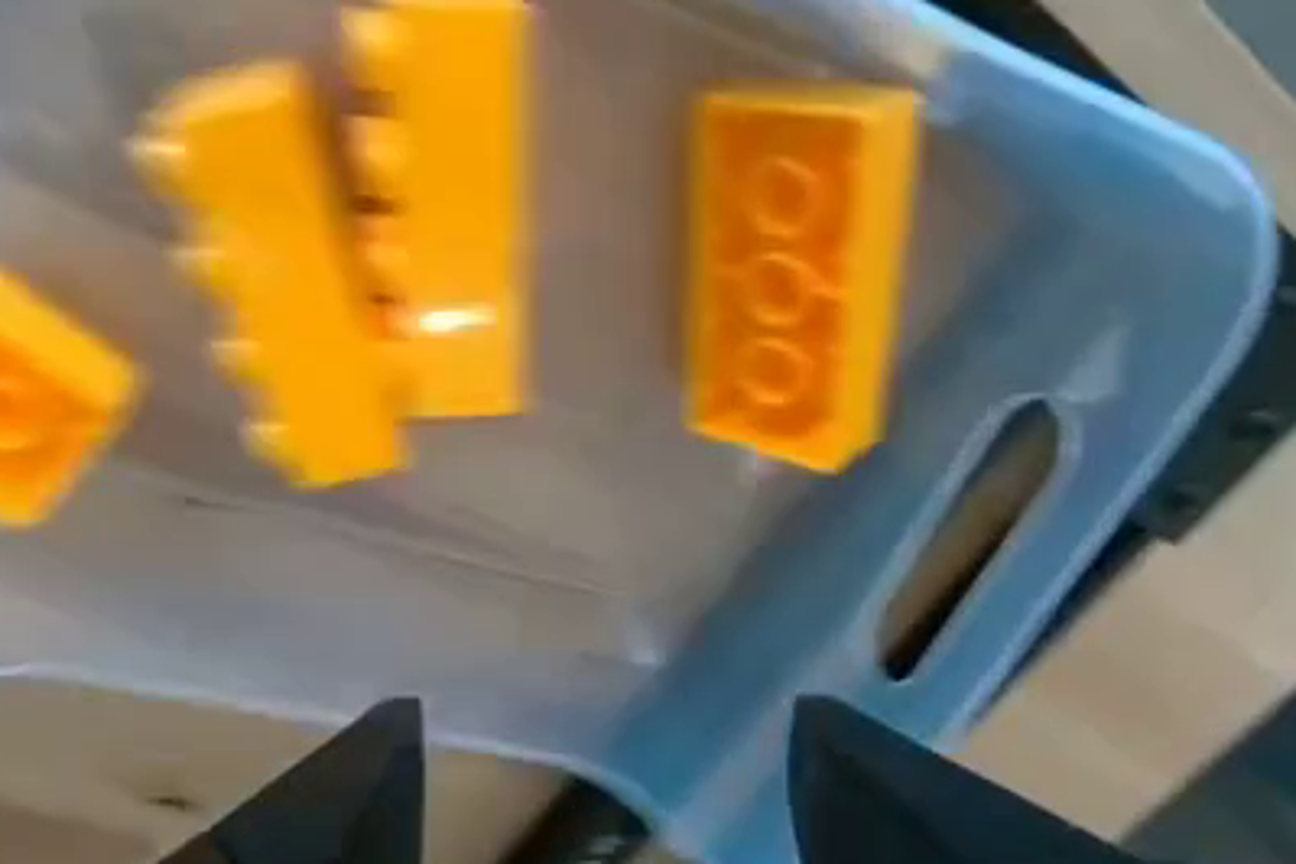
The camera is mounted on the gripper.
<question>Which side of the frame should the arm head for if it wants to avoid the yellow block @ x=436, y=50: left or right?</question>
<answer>Right.</answer>
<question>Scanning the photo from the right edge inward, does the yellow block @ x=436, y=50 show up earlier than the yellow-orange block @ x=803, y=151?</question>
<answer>No.</answer>
